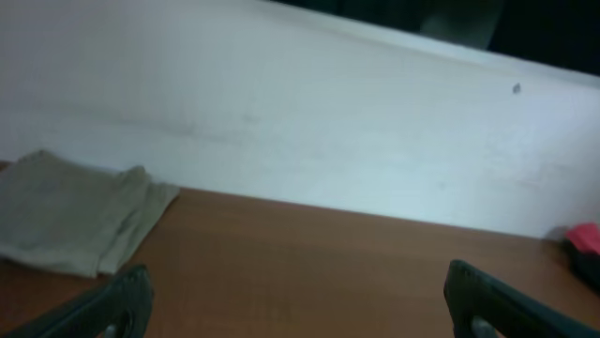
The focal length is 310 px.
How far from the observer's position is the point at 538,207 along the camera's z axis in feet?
2.43

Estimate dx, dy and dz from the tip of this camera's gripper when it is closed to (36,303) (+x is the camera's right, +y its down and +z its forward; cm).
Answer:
(-29.6, 11.6, 24.1)

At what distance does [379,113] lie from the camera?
618 millimetres

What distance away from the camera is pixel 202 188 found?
2.134 feet

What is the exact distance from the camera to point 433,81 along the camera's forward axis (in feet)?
1.98

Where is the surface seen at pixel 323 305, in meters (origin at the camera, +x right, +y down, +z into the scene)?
(0.031, 0.188, 0.420)

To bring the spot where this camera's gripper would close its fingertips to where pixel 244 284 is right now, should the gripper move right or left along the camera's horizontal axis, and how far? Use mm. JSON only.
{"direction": "left", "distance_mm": 79}

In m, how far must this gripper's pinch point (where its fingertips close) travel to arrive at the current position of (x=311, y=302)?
0.36

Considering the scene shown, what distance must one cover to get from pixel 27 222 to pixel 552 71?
3.141ft

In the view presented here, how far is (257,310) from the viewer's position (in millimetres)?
390

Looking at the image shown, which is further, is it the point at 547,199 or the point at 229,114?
the point at 547,199

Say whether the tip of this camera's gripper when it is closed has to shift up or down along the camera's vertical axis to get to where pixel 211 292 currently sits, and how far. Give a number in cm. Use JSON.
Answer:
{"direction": "down", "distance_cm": 12.8}

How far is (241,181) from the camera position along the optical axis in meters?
0.65

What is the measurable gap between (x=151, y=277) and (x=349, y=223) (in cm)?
38.6

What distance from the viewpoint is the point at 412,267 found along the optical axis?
0.55m

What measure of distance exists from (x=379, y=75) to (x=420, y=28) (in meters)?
0.12

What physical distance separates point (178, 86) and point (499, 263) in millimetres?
728

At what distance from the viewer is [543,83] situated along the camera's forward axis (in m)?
0.62

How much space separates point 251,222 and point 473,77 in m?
0.52

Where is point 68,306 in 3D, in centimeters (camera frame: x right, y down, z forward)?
(-5.1, 3.0, 6.6)

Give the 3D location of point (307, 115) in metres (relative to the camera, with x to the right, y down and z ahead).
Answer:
(0.011, -0.107, 0.608)

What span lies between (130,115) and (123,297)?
0.59 metres

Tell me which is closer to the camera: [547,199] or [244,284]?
[244,284]

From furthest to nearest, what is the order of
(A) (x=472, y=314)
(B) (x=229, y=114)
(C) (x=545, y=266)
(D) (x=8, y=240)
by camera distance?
(C) (x=545, y=266)
(B) (x=229, y=114)
(D) (x=8, y=240)
(A) (x=472, y=314)

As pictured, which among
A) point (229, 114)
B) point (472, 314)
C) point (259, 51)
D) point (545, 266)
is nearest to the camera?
point (472, 314)

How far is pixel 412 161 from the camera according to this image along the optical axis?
665 millimetres

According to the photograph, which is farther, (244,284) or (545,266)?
(545,266)
